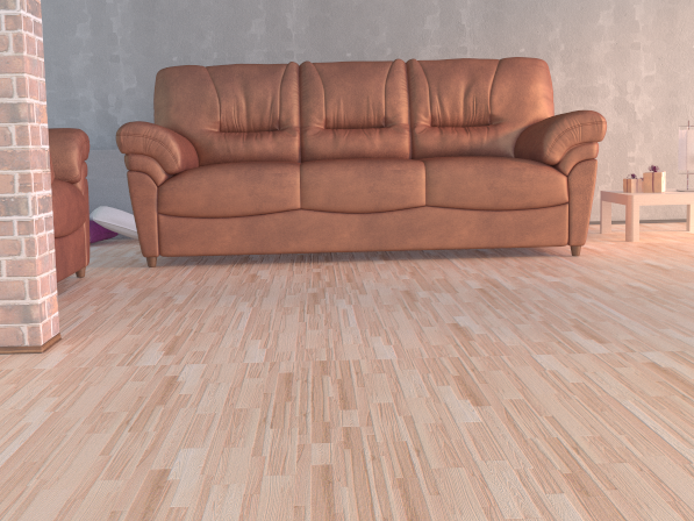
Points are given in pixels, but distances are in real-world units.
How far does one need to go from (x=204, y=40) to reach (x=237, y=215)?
6.60ft

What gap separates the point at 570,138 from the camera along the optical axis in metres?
4.60

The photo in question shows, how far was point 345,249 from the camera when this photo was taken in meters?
4.63

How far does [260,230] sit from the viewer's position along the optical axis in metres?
4.61

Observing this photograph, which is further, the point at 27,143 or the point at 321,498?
the point at 27,143

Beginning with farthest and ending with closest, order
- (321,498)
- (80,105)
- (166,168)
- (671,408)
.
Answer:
1. (80,105)
2. (166,168)
3. (671,408)
4. (321,498)

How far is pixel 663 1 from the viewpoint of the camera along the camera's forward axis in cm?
628

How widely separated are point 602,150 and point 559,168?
73.2 inches

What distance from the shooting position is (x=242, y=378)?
2361 mm

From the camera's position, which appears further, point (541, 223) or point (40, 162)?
point (541, 223)

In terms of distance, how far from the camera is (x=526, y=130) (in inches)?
204

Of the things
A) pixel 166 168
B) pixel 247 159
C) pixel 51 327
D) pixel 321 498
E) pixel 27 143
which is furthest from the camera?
pixel 247 159

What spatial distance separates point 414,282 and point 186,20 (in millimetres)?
2983

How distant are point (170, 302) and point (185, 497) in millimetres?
2032

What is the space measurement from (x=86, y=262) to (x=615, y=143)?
351cm

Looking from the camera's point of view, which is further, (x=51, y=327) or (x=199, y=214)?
(x=199, y=214)

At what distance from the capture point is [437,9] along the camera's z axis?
624 cm

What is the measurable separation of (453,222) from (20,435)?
297 centimetres

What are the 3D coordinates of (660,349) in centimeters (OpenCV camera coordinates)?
(78, 22, 259)

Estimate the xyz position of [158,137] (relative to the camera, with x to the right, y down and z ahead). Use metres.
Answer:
(-0.83, -0.54, 4.54)

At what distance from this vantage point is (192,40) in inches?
244

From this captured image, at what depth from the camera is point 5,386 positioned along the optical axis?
233cm

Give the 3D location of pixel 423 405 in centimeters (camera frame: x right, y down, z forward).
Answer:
(15, 29, 208)
